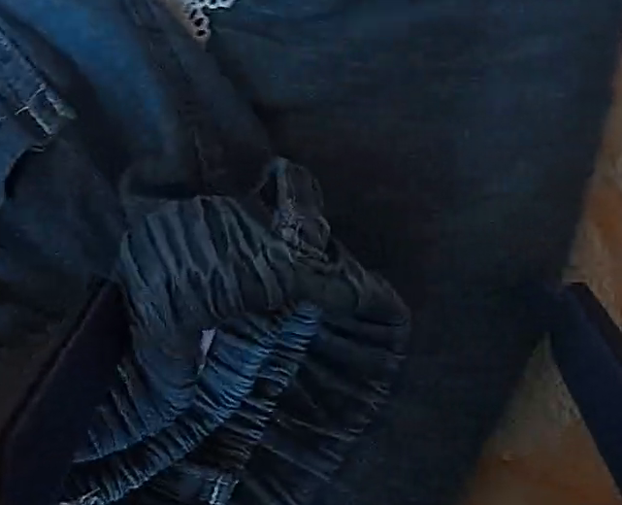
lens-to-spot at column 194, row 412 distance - 109 mm
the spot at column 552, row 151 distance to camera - 115 mm
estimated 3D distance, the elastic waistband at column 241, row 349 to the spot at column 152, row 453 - 29 mm
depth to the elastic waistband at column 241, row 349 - 105 mm
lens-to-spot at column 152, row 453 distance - 109 mm
